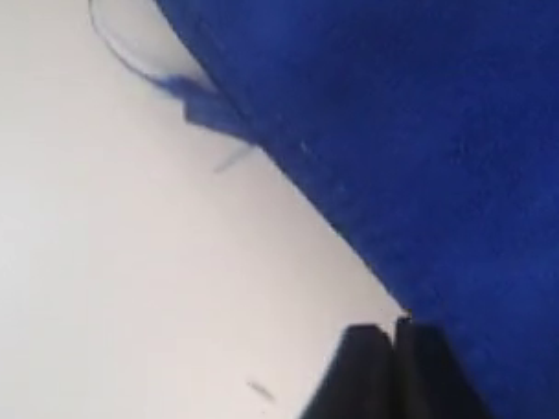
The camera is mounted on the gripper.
Where along the depth axis is the spot at (341,304), counting from the camera?
A) 40.0 centimetres B) 58.4 centimetres C) 18.8 centimetres D) 27.4 centimetres
C
Is the spot at (171,158) in front of the spot at (365,96), as seen from the camera?
A) No B) Yes
A
Range to the spot at (486,236)?
A) 16.1 centimetres B) 69.1 centimetres C) 33.3 centimetres
A
